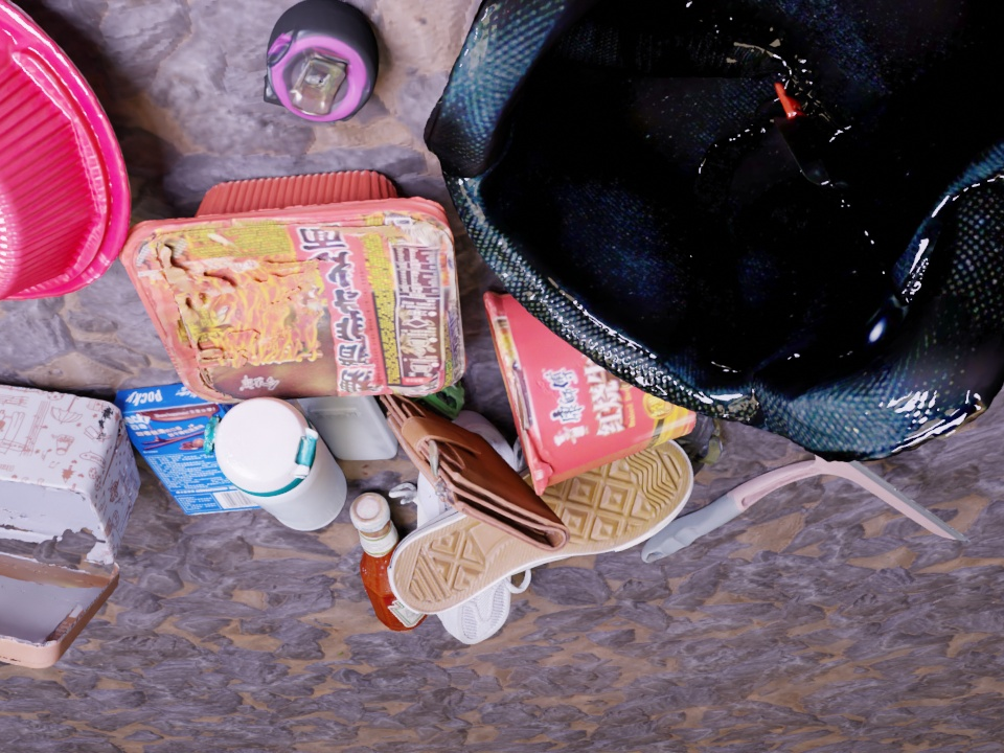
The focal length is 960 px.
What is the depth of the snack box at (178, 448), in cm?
77.3
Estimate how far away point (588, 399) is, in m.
0.57
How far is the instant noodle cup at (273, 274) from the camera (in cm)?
58.4
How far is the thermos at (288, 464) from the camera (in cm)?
68.2
